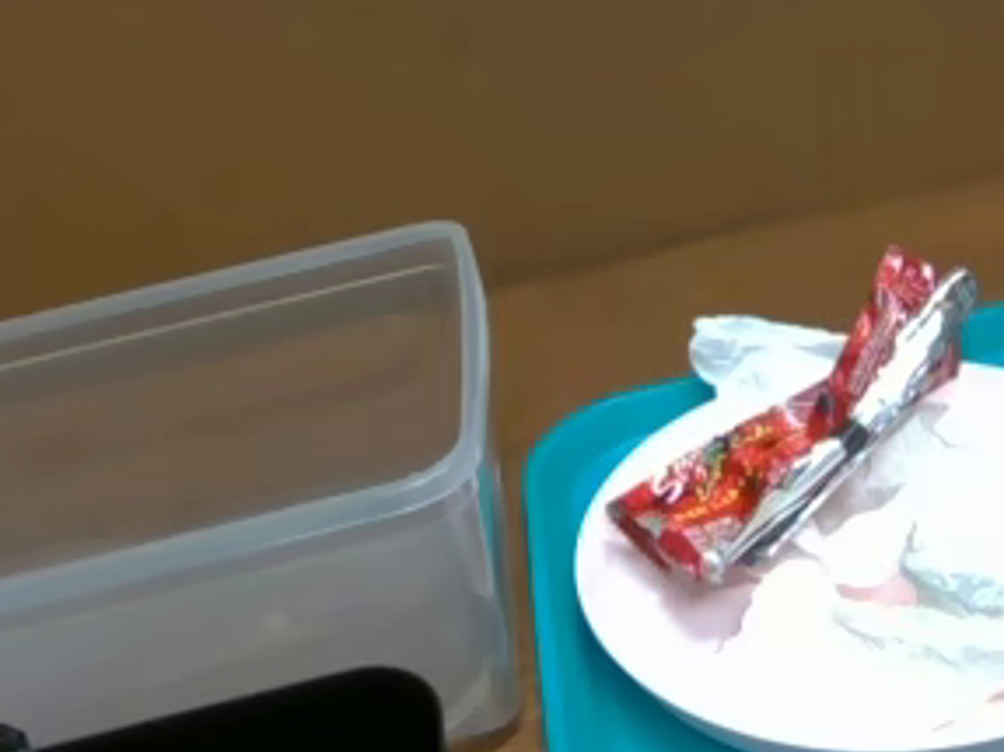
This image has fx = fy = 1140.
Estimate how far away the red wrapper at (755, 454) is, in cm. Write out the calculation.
Actual size ≈ 12.1 cm
Opposite edges: (647, 553), (929, 297)
Size in pixels = √((929 - 647)² + (553 - 297)²) = 381 px
Depth = focal length × actual size / size in pixels = 1140 × 12.1 / 381 = 36.2 cm
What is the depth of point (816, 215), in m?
0.620
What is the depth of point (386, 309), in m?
0.438
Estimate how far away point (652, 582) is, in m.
0.348
